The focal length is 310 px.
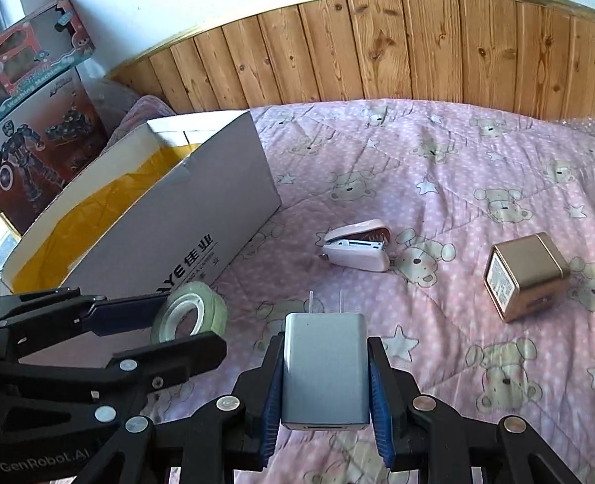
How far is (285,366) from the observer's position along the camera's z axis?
0.101 metres

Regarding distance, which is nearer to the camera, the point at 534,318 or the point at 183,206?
the point at 534,318

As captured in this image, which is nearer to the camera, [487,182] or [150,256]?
[150,256]

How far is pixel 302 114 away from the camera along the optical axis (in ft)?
1.750

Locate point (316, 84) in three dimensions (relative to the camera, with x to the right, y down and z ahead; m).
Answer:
(0.031, -0.308, 0.544)

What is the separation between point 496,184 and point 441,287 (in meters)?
0.164

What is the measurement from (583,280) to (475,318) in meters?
0.121

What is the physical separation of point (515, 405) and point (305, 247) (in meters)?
0.228

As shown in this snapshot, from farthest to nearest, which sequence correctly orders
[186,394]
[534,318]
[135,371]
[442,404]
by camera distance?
[186,394]
[534,318]
[135,371]
[442,404]

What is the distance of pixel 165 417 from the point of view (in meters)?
0.206

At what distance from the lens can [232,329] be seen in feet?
0.829

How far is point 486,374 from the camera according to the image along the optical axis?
16.7cm

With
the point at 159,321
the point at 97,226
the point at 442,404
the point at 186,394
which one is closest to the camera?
the point at 442,404

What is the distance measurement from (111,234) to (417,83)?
1.653 ft

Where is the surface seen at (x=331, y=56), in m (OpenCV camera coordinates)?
(0.054, -0.341, 0.489)

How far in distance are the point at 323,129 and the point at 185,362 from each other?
436mm

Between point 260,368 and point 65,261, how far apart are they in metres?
0.396

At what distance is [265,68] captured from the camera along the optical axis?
0.562m

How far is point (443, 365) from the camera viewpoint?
18.2 centimetres

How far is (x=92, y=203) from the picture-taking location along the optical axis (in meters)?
0.356

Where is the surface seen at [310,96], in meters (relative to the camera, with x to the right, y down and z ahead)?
(0.021, -0.294, 0.572)

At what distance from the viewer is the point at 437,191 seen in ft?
1.003
